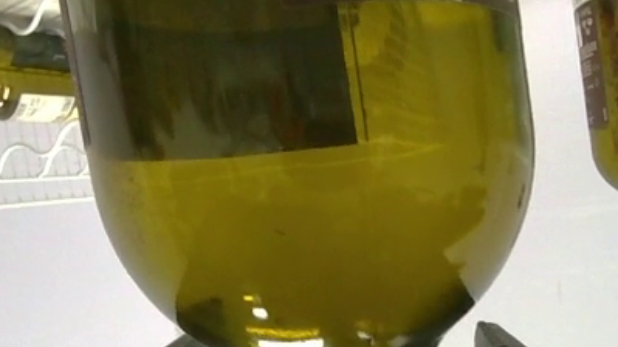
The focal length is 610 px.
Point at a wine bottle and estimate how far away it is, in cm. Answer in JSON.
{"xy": [307, 174], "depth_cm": 8.5}
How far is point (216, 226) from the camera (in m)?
0.09
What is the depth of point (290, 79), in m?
0.08
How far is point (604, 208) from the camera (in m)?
0.64
